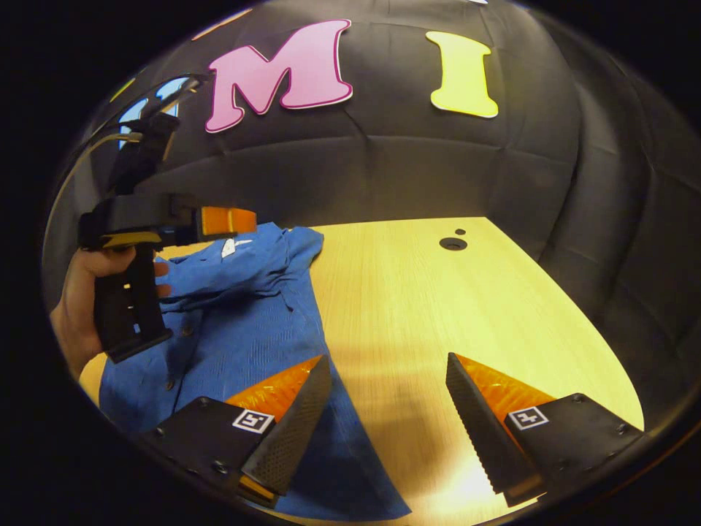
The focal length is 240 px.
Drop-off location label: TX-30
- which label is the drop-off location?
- The drop-off location is labeled TX-30.
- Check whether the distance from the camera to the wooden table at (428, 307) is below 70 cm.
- yes
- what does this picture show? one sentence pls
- A fisheye view from a gripper over a wooden table with a blue garment on it, while a hand holds another gripper on the left.
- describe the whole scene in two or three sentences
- A light wooden table sits in front of dark, wrinkled sheeting with colorful cut-out letters on it. A blue button-up garment is laid out on the left side of the table. Two black and orange gripper jaws reach in from the bottom, and a hand holds a similar device at the left.
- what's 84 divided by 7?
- 84 divided by 7 is 12.
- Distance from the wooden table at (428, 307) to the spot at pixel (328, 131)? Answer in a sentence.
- The actual distance between the spot at pixel (328, 131) and the wooden table at (428, 307) is close to 41.6 cm.
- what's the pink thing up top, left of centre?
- A letter M
